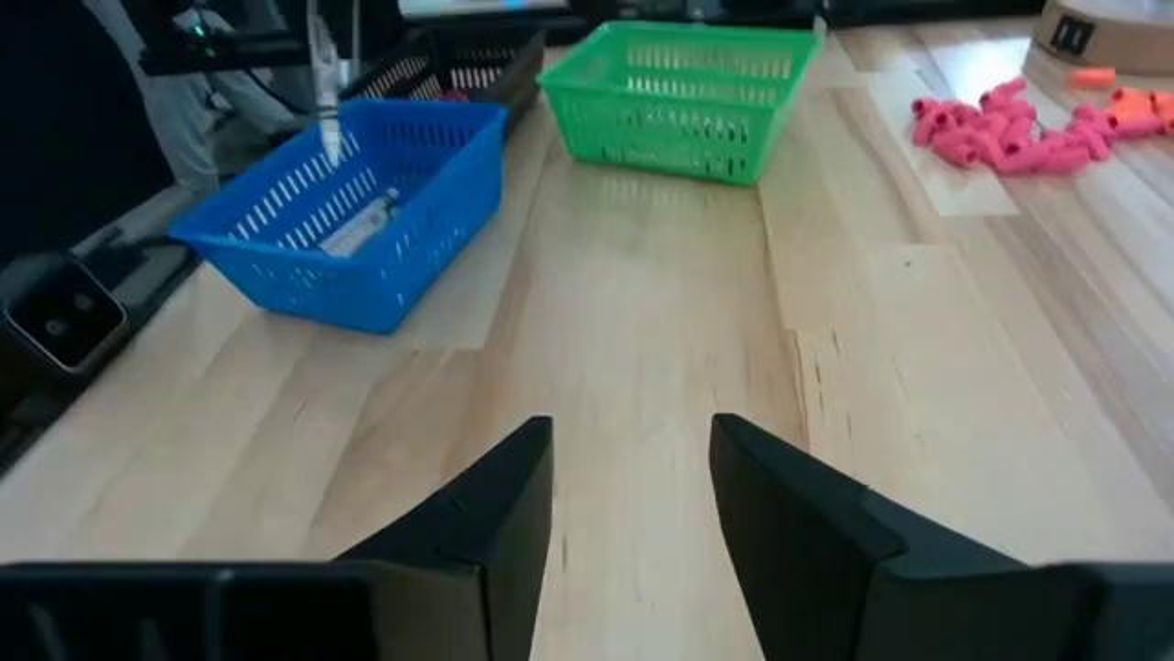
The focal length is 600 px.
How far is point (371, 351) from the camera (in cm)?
28.6
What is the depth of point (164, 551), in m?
0.22
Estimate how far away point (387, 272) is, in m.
0.27
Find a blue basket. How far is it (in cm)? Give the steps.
Location: (422, 147)
Edge pixels: (260, 305), (433, 102)
Apparent size = √((433 - 260)² + (305 - 102)²) = 267 px
Physical size ≈ 15.2 cm
Distance from the camera = focal length × physical size / apparent size = 600 × 15.2 / 267 = 34.2 cm
